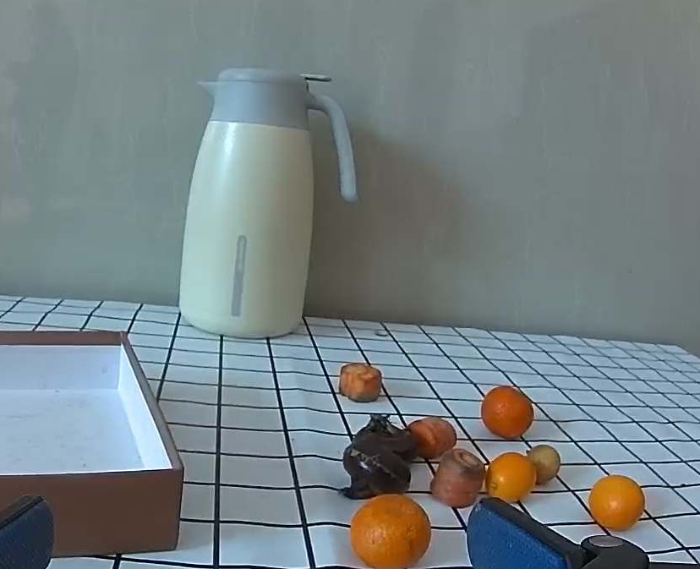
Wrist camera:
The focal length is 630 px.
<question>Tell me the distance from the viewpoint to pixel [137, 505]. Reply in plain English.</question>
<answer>Measured from the camera, pixel [137, 505] is 0.27 meters away.</answer>
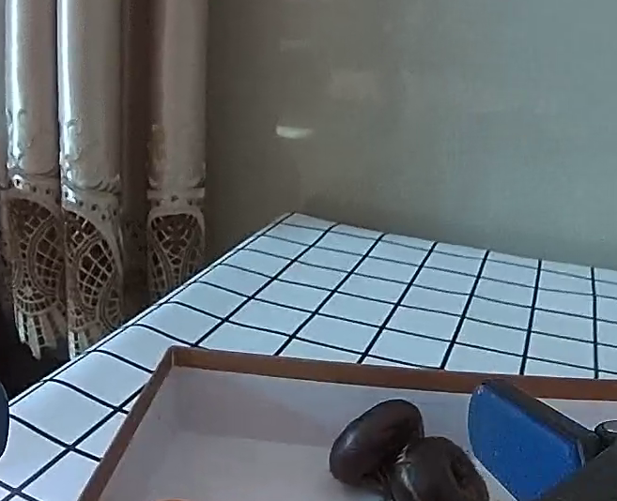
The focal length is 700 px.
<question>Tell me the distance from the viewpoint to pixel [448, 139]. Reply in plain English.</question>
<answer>Measured from the camera, pixel [448, 139] is 0.63 meters away.</answer>
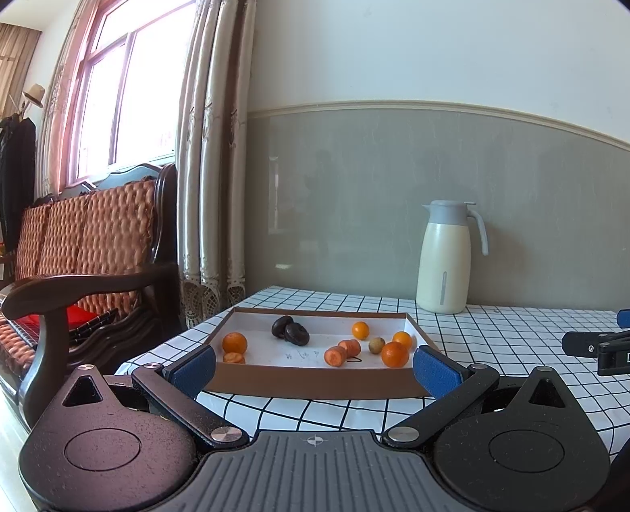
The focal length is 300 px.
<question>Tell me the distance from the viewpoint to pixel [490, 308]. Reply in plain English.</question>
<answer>Measured from the camera, pixel [490, 308] is 0.71 meters away.</answer>
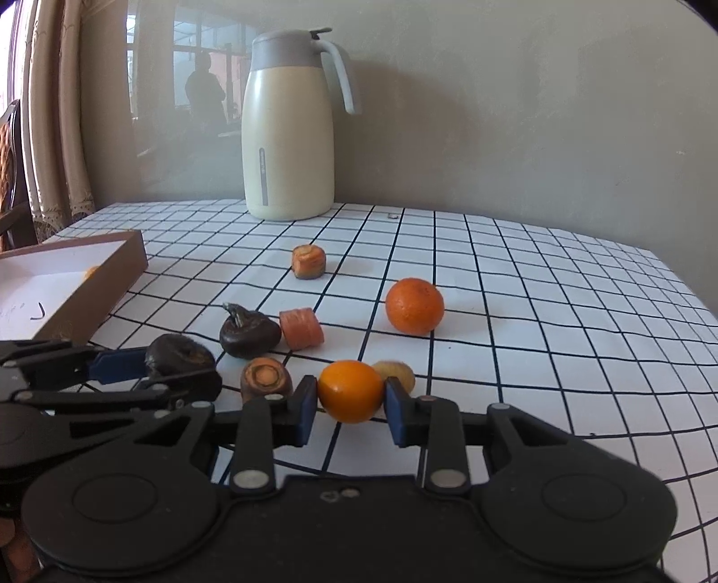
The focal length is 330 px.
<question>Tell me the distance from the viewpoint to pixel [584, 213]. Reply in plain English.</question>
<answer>Measured from the camera, pixel [584, 213] is 0.45 meters away.</answer>
